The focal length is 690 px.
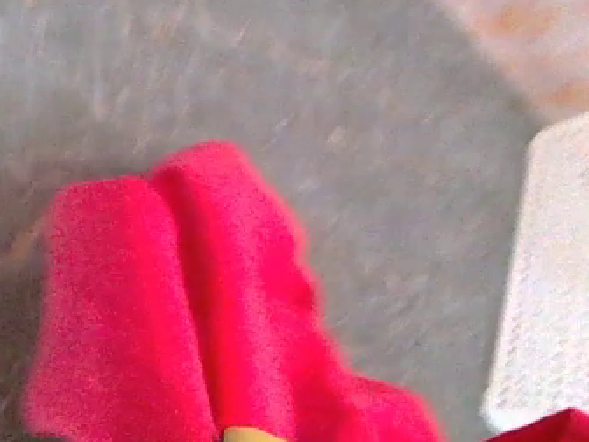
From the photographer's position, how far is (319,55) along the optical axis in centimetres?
41.5

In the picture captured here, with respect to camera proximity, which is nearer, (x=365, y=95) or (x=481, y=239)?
(x=365, y=95)

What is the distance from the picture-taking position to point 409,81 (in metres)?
0.50

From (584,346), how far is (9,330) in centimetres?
43.2

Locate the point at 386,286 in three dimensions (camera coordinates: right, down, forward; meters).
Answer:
(0.060, 0.044, 0.473)

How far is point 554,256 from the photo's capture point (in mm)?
593

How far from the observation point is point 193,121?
33.3 centimetres

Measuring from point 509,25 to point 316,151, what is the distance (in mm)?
255

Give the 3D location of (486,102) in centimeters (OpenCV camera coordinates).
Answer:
(15.8, -9.9, 59.8)

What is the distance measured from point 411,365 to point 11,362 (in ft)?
1.02

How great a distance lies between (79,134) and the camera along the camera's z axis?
0.28 metres

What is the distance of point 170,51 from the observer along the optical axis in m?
0.32

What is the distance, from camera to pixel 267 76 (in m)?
0.38

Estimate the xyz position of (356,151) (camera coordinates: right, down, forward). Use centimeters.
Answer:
(3.8, -4.4, 44.6)

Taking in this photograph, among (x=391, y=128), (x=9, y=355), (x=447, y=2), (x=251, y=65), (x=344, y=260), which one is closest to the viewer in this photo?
(x=9, y=355)

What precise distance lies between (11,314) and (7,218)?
37mm

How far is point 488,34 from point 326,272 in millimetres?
284

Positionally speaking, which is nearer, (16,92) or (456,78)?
(16,92)

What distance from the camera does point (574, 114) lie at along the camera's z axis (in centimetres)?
67.4

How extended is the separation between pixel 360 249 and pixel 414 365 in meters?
0.11

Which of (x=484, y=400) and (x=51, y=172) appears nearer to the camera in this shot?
(x=51, y=172)

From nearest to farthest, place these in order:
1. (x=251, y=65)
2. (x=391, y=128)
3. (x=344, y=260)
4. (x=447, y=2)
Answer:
(x=251, y=65)
(x=344, y=260)
(x=391, y=128)
(x=447, y=2)

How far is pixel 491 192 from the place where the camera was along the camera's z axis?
1.992 ft
